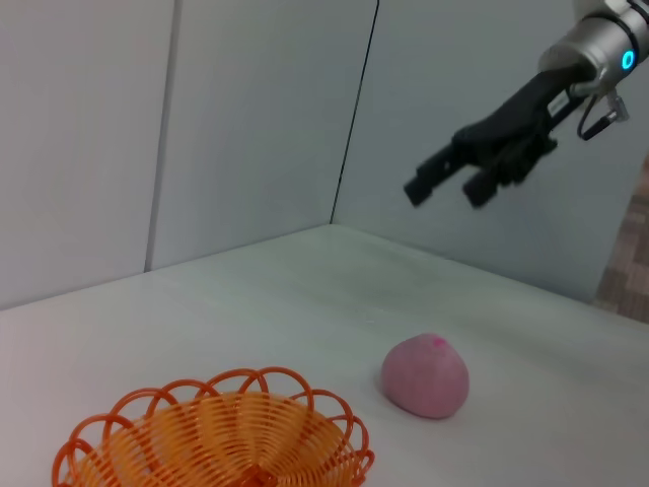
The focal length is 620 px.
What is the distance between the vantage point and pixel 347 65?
2.669ft

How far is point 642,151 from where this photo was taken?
29.81 inches

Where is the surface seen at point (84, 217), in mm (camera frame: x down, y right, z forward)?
(-24, -194, 519)

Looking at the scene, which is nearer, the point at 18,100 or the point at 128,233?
the point at 18,100

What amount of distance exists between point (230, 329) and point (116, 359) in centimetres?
10.8

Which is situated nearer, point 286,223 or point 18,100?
point 18,100

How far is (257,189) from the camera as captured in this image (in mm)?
723

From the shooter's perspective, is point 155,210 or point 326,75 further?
point 326,75

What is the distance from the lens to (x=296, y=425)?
367mm

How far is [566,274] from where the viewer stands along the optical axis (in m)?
0.817

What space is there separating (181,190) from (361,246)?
31.1 cm

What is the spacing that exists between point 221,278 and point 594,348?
392mm

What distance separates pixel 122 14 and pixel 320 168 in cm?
39.3

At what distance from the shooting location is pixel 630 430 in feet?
1.606

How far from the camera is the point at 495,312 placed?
0.692 metres

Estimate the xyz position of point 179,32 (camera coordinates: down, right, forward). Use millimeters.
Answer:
(-187, -120, 544)

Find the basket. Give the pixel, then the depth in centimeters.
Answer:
[204, 427], 34.7 centimeters

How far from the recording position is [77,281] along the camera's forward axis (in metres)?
0.538
